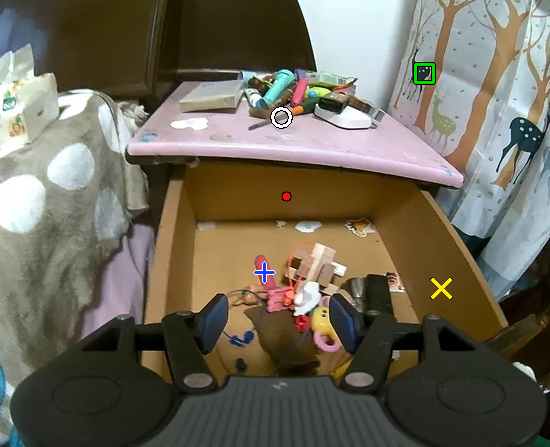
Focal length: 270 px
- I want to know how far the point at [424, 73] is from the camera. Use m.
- Somewhere near 0.414 m.
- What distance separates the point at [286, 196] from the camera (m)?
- About 0.460 m from the camera.
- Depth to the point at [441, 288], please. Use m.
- The point at [441, 288] sits about 0.327 m away.
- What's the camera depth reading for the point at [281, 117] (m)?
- It's 0.378 m away.
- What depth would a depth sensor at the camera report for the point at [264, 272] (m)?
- Depth: 0.402 m.
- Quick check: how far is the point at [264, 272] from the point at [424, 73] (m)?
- Around 0.473 m.
